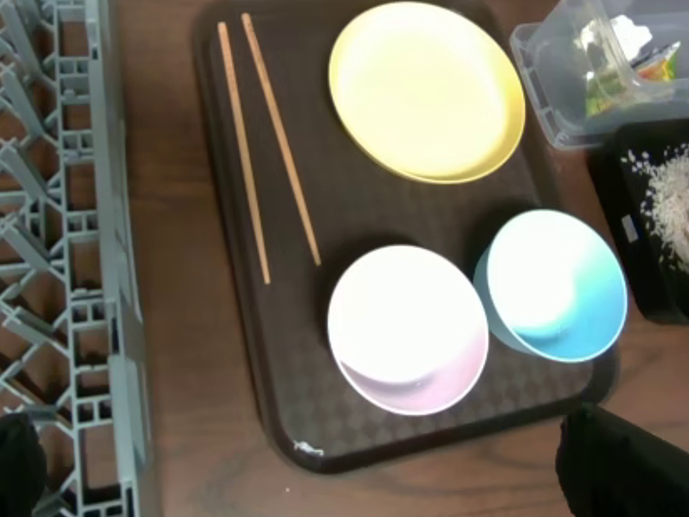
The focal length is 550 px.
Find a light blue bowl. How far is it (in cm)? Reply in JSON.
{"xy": [549, 281], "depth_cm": 45.7}
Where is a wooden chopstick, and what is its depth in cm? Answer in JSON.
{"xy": [248, 25], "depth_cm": 48.4}
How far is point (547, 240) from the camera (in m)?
0.451
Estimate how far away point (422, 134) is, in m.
0.485
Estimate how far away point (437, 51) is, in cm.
51.3
